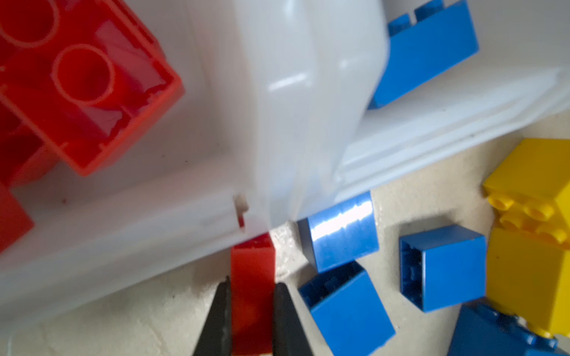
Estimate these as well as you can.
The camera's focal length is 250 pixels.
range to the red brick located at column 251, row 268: 0.092 m
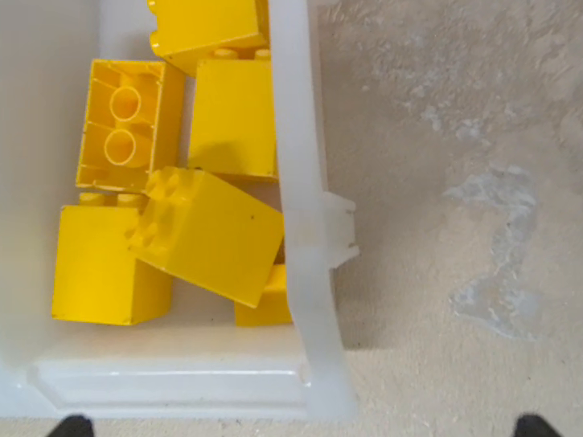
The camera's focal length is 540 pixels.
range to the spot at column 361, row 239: 0.212 m
